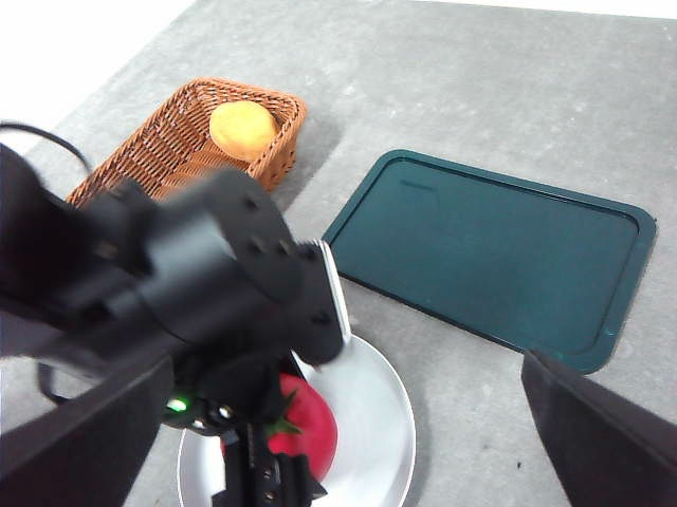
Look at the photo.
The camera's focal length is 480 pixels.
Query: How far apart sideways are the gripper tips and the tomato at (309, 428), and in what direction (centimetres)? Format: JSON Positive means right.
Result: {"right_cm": -2.5}
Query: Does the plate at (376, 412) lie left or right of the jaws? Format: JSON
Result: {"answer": "right"}
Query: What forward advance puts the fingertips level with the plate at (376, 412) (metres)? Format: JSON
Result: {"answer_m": 0.191}
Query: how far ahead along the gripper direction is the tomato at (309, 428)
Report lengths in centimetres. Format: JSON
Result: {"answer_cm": 14.7}
